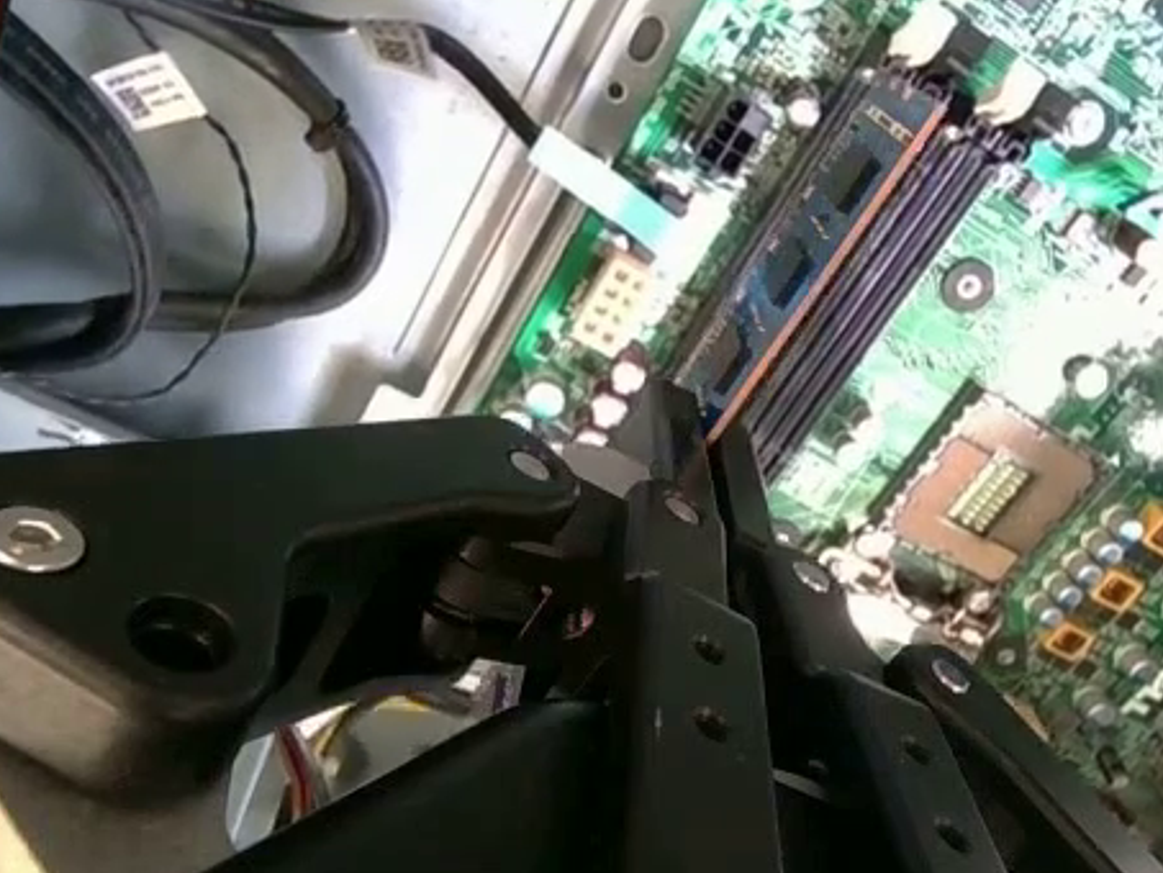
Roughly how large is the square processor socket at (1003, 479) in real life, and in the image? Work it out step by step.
Actual size ≈ 3.9 cm
Endpoints: (942, 556), (1044, 428)
Size in the image = √((1044 - 942)² + (556 - 428)²) = 164 px
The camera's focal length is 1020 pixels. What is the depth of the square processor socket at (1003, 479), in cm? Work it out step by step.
Distance from the camera = focal length × actual size / size in the image = 1020 × 3.9 / 164 = 24.3 cm
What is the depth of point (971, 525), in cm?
25.1
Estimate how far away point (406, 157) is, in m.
0.22
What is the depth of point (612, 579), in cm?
10.5
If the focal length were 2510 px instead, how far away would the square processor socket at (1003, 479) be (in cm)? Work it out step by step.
Distance from the camera = focal length × actual size / size in the image = 2510 × 3.9 / 164 = 59.7 cm
